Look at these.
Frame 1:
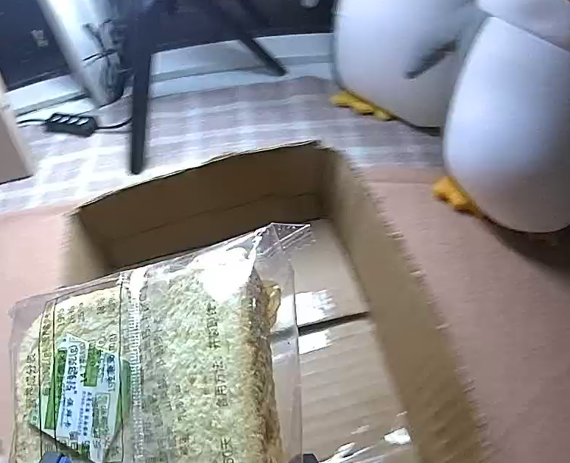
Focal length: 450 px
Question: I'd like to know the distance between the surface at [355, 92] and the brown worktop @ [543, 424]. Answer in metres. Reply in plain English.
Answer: Between the surface at [355, 92] and the brown worktop @ [543, 424], the distance is 0.309 meters.

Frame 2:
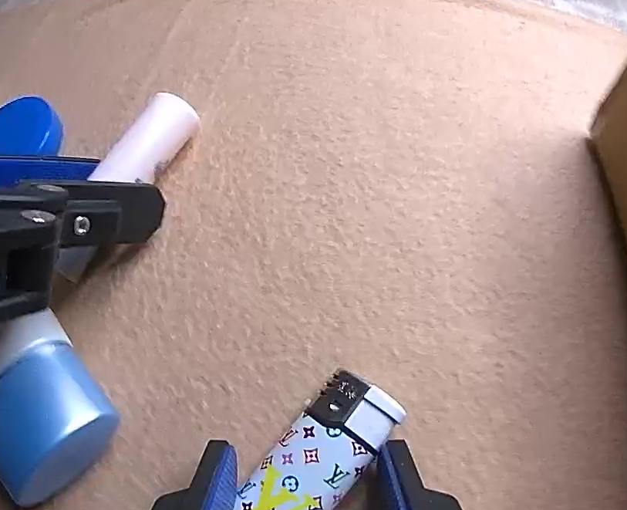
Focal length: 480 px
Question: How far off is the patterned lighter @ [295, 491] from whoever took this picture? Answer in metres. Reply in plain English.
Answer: From the lens, the patterned lighter @ [295, 491] is about 0.109 meters away.

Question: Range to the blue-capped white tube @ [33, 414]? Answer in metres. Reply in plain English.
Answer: The blue-capped white tube @ [33, 414] appears at a camera distance of 0.106 meters.

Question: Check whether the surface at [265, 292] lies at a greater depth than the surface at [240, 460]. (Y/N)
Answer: Y

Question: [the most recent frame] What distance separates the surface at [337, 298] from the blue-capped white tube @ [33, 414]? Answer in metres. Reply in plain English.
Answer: The 3D distance between the surface at [337, 298] and the blue-capped white tube @ [33, 414] comes to 0.094 meters.

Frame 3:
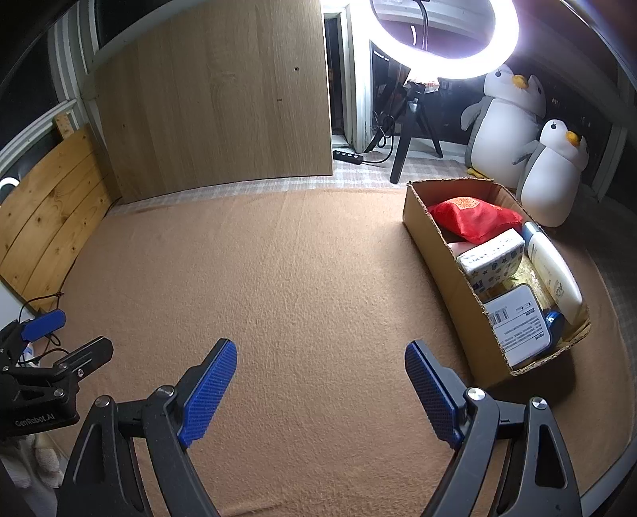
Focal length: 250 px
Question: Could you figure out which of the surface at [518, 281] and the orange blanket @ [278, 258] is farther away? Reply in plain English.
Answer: Measured from the camera, the farther of the surface at [518, 281] and the orange blanket @ [278, 258] is the orange blanket @ [278, 258].

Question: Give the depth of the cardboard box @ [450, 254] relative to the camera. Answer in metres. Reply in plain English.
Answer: Looking through the camera, the cardboard box @ [450, 254] is about 0.215 meters away.

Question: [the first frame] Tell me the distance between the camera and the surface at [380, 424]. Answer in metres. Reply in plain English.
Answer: From the lens, the surface at [380, 424] is about 0.222 meters away.

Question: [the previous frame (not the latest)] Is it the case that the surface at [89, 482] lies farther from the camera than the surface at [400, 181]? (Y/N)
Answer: N

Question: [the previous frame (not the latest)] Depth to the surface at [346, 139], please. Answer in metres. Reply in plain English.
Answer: The range from the camera to the surface at [346, 139] is 0.167 meters.

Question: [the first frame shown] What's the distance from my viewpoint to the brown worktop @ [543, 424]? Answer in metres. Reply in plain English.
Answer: The distance from the camera to the brown worktop @ [543, 424] is 0.222 meters.

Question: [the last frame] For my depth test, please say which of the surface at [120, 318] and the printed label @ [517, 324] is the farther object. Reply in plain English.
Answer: Of the surface at [120, 318] and the printed label @ [517, 324], the one sitting further away is the surface at [120, 318].

